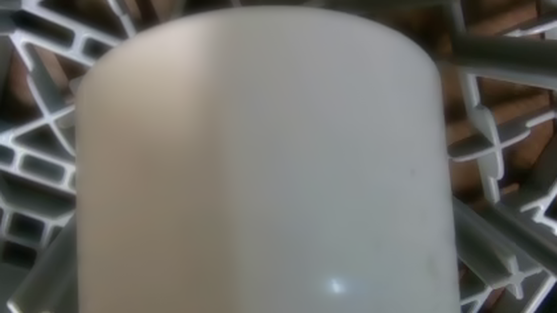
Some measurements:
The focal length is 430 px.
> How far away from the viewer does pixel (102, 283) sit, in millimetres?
Around 66mm
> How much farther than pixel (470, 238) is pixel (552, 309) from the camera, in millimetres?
Around 92mm
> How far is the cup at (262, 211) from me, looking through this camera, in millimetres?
Around 59mm
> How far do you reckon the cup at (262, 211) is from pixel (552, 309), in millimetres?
Around 217mm
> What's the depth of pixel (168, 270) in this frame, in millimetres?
Around 60mm
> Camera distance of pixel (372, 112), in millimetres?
Around 67mm
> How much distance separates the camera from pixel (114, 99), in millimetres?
Around 69mm
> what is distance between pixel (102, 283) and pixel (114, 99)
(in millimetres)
Around 30mm
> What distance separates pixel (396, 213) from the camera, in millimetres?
Around 66mm
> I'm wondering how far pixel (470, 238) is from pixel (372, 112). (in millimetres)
Around 72mm
